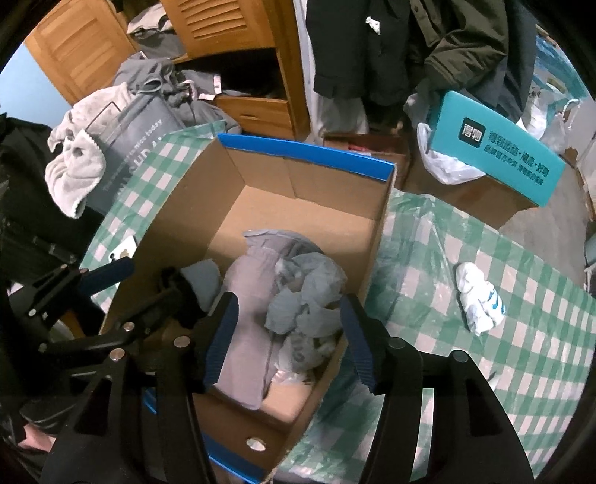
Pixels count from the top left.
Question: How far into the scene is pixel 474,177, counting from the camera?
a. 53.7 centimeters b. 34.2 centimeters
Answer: b.

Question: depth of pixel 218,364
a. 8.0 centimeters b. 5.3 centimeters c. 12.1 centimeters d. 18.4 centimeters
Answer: a.

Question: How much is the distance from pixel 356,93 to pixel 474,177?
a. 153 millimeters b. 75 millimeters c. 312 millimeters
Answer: c.

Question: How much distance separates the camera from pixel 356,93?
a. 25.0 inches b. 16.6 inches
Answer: b.

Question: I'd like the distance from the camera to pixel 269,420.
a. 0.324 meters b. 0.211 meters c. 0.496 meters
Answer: b.

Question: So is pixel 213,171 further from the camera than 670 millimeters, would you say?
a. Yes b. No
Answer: b.

